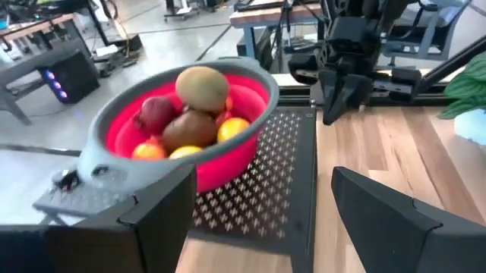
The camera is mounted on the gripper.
In the real world, how wide is the brownish-green fruit @ (201, 83)? (in cm) Roughly is fine. Leave out the unit.
=> 6
So how far away from us is the red bowl @ (218, 171) in this picture? (in cm) Roughly is fine. Leave out the unit.
=> 23
distance the yellow fruit @ (235, 125) and the brownish-green fruit @ (201, 83)
(in cm) Roughly is fine. Leave out the unit.
=> 6
At what distance from the camera does the yellow fruit @ (235, 125) appear? (in cm) Roughly is fine. Leave out the unit.
=> 28
